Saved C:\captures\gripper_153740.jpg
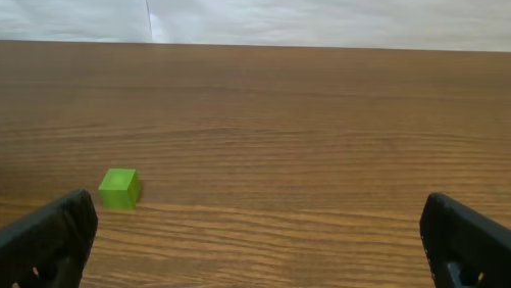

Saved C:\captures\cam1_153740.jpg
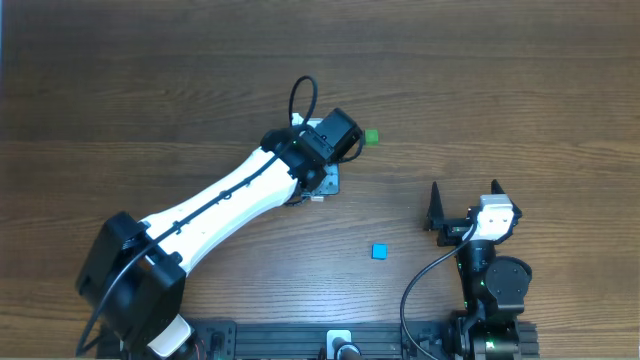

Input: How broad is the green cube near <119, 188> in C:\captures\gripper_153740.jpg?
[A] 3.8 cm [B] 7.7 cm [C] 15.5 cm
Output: [A]
